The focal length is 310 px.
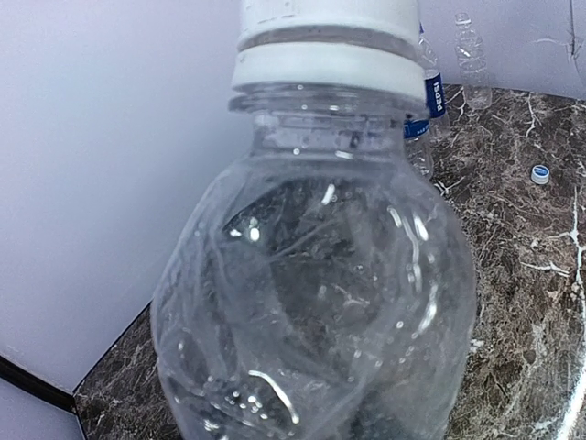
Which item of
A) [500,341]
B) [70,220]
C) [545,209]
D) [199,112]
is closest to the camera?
[500,341]

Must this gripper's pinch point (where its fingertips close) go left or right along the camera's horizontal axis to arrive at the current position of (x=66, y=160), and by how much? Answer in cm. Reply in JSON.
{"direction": "left", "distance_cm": 36.7}

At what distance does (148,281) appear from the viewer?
22.98 inches

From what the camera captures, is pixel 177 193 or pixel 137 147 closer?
pixel 137 147

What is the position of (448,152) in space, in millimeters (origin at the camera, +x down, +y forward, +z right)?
(-125, 514, 298)

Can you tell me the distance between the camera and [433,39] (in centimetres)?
68.5

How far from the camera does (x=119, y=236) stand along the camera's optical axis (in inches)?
20.70

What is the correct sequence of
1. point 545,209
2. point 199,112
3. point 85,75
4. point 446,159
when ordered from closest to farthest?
1. point 545,209
2. point 85,75
3. point 446,159
4. point 199,112

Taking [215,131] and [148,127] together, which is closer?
[148,127]

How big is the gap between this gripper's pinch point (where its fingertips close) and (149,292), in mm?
577

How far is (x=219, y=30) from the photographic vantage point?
0.550m

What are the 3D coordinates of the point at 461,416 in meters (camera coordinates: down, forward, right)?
(0.198, 0.241, 0.179)

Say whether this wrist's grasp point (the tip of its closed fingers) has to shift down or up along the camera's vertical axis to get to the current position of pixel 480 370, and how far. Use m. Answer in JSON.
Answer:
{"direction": "down", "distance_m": 0.105}

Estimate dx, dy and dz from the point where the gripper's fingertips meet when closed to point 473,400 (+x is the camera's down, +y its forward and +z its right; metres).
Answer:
(0.130, 0.154, 0.191)

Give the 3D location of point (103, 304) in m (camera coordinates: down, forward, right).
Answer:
(0.162, 0.526, -0.352)

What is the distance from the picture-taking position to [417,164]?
0.472 meters

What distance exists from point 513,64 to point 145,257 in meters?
0.959

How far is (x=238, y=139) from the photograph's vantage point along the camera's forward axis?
649mm

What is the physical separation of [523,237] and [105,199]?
2.162 ft

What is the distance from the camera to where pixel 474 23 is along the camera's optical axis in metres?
0.569

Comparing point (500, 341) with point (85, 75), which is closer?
point (500, 341)

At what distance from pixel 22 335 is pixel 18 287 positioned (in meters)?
0.099

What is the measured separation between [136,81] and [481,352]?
0.648m

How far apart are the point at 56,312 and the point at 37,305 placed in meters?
0.040

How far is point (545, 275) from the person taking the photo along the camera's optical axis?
0.292 metres

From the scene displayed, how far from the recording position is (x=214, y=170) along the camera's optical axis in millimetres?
629

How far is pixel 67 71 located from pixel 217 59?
295mm
